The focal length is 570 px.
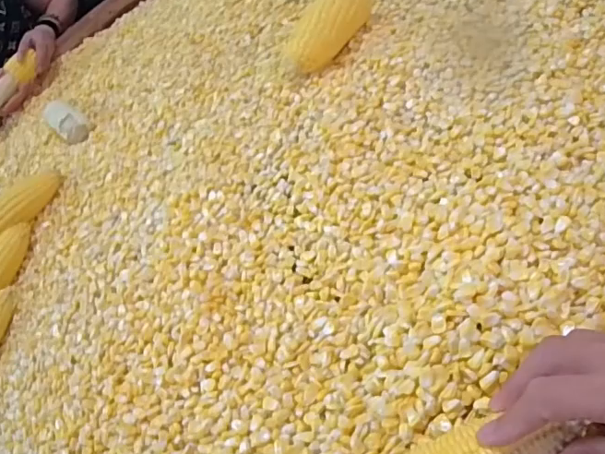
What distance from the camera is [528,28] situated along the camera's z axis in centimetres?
56.1

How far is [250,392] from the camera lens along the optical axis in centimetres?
44.1

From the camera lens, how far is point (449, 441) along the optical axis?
0.968 ft

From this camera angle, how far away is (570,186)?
0.428 m

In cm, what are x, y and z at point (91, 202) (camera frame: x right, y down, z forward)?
(-27.6, -3.8, 70.6)

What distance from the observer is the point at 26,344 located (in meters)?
0.600

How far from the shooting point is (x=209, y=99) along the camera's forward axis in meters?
0.714

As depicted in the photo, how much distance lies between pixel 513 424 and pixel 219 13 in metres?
0.773

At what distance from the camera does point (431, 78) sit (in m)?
0.583

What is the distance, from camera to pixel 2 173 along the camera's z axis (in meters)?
0.881

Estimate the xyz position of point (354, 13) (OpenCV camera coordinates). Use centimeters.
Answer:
(5.6, -26.3, 66.0)

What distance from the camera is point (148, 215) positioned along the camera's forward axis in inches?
24.37

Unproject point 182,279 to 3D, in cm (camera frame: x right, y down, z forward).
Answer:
(-11.7, 4.9, 54.0)
